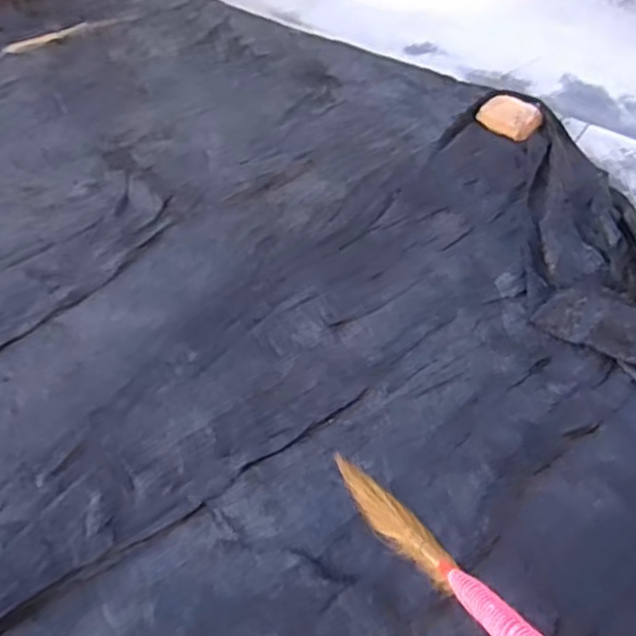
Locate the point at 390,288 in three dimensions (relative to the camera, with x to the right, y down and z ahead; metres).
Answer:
(0.174, -0.070, 1.716)

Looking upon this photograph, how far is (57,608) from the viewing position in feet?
4.76

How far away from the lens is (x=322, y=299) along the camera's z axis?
5.674ft

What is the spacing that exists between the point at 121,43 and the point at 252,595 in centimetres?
189.4

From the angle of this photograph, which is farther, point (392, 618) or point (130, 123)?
point (130, 123)

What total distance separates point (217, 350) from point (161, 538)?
1.351ft

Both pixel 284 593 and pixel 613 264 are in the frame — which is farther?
pixel 613 264

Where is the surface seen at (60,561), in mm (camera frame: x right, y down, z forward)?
(-456, 438, 1464)

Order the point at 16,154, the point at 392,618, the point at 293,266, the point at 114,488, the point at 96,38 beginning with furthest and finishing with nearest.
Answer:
the point at 96,38, the point at 16,154, the point at 293,266, the point at 114,488, the point at 392,618

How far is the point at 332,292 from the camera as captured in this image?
173.5 centimetres

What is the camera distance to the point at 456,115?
80.71 inches

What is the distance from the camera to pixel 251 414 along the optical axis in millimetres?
1605

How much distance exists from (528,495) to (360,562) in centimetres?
33.9

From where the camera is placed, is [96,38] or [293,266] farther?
[96,38]

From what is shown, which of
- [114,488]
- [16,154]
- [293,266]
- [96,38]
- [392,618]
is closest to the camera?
[392,618]

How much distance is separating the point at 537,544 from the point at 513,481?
0.13 meters

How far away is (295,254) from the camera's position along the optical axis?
6.047 ft

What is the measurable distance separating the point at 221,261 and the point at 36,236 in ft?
1.69

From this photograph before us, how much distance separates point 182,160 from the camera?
2.14 metres

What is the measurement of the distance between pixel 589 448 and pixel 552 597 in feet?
0.97

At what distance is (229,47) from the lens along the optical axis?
8.010 feet

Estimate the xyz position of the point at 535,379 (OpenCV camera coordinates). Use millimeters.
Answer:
(462, 130, 1518)

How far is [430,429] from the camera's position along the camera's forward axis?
1505 mm
